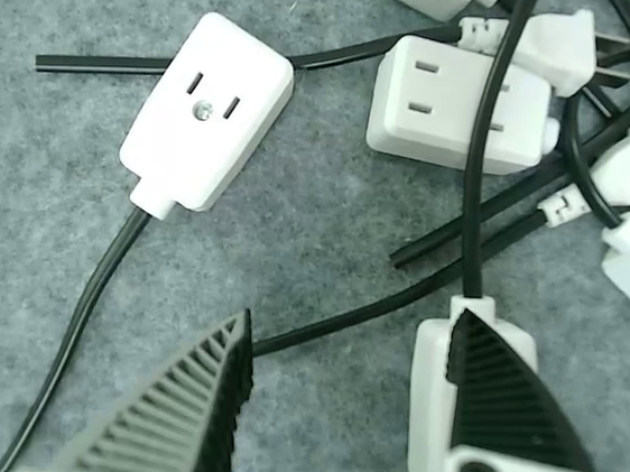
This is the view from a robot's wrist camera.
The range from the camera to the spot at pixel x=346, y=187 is 13.3 cm.
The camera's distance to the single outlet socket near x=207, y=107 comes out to 11.7 cm.
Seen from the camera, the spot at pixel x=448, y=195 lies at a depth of 13.6 cm.
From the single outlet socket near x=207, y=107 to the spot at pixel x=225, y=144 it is 1.0 cm.
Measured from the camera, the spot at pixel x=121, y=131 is 12.6 cm away.
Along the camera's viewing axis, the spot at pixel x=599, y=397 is 14.4 cm out.
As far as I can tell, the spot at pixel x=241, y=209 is 12.8 cm from the camera.
